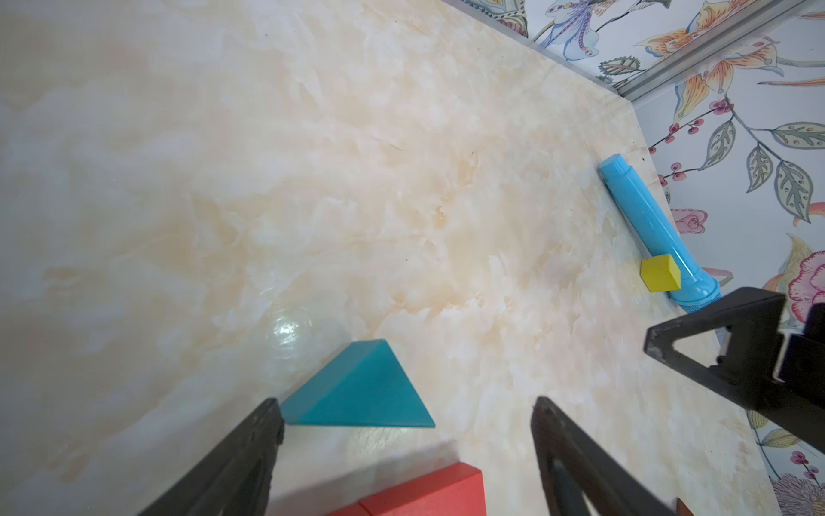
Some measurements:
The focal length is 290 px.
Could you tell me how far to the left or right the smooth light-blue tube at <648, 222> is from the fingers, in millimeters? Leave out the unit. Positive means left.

-293

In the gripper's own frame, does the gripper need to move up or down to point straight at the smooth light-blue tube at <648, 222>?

down

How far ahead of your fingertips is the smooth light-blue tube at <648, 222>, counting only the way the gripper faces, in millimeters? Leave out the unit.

267

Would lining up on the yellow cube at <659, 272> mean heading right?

yep

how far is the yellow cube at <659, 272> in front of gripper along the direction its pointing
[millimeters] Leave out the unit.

235

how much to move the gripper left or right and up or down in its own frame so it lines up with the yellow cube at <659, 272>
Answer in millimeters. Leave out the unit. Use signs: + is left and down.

(-301, 90)

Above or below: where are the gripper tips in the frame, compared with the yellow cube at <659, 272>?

below

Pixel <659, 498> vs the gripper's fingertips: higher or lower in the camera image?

lower

